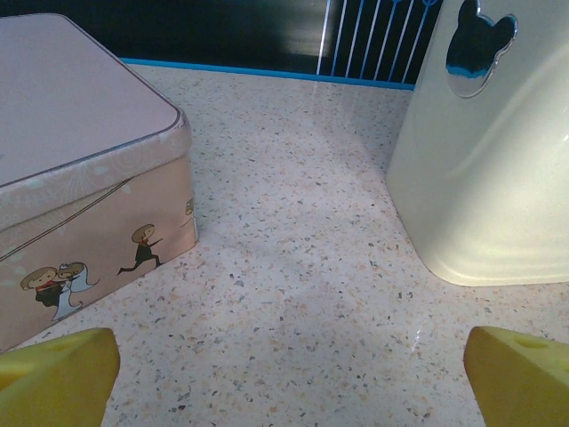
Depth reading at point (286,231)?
23.2 centimetres

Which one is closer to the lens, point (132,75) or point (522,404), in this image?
Point (522,404)

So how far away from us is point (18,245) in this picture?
13.4 centimetres

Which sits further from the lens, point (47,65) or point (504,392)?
Point (47,65)

